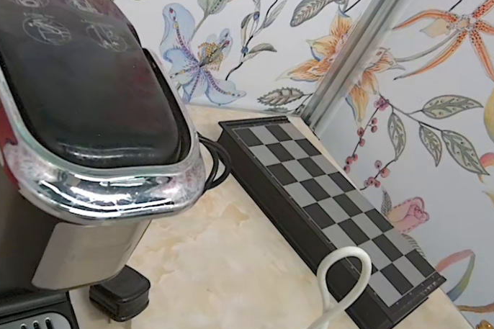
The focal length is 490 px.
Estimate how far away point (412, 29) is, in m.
0.813
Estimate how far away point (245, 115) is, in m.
0.837
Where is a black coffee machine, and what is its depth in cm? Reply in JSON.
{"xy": [47, 146], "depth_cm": 18.5}
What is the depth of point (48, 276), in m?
0.218
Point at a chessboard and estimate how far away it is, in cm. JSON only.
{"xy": [316, 206], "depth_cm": 62.0}
